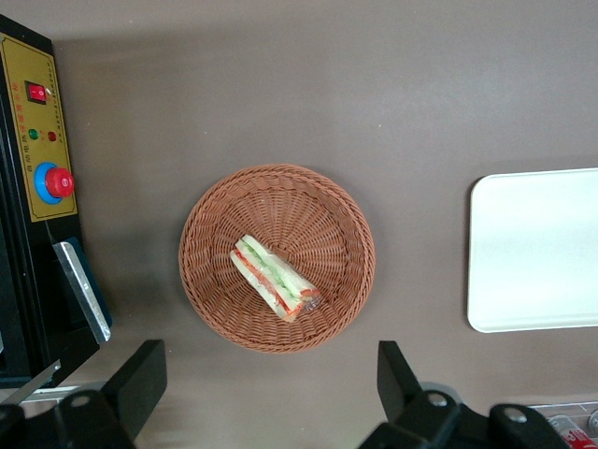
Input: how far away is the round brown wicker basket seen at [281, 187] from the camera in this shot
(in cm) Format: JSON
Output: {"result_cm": 55.6}
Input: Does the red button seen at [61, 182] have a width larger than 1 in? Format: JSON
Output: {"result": true}
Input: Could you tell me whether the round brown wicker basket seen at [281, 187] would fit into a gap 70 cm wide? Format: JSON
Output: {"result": true}
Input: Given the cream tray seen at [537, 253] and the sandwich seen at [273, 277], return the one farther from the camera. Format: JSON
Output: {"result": "cream tray"}
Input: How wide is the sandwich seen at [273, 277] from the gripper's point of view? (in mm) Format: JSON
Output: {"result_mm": 61}
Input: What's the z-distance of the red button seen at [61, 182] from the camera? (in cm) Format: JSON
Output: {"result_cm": 49.6}
